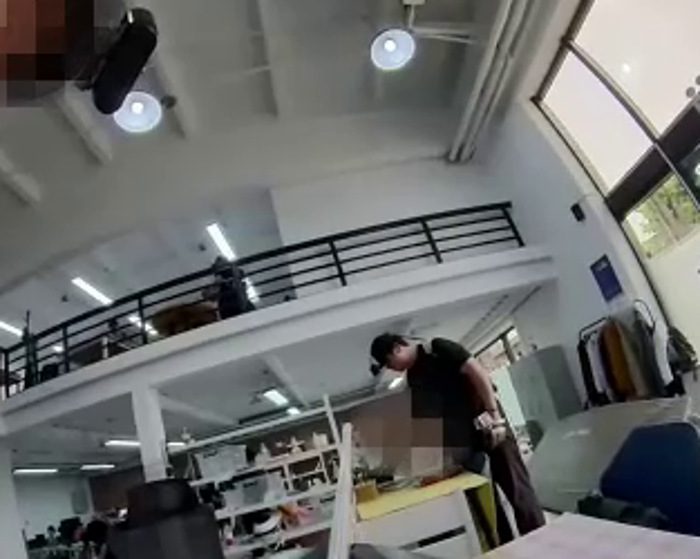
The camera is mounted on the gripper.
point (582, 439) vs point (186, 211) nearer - Point (582, 439).
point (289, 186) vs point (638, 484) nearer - Point (638, 484).
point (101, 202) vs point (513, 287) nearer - Point (513, 287).
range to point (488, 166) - 5.32 m.
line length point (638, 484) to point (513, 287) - 3.65 m.
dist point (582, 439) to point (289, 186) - 4.98 m.
